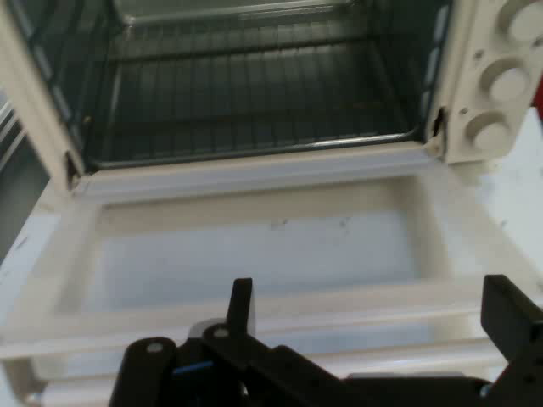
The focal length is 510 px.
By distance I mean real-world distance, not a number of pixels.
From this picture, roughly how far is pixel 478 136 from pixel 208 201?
11.47 inches

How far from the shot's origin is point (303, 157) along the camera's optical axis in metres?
0.546

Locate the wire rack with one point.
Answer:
(254, 93)

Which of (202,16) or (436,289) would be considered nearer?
(436,289)

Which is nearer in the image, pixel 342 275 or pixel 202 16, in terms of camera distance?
pixel 342 275

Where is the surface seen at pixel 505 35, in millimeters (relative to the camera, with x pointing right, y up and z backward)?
(193, 139, -429)

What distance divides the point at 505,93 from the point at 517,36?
5.7 centimetres

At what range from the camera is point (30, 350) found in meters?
0.344

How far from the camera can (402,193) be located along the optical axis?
56.6cm

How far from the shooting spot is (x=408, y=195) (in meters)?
0.556

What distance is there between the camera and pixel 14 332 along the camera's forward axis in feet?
1.171

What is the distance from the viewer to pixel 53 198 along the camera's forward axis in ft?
1.985

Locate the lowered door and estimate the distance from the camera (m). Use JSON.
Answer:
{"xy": [254, 246], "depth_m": 0.537}

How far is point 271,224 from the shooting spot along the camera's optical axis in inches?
21.85

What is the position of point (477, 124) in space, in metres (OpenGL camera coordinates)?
(0.199, 0.077, -0.502)

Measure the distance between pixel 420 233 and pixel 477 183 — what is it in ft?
0.361

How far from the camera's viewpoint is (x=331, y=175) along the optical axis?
52.3 cm

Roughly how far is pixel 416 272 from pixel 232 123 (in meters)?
0.279

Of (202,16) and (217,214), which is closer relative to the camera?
(217,214)
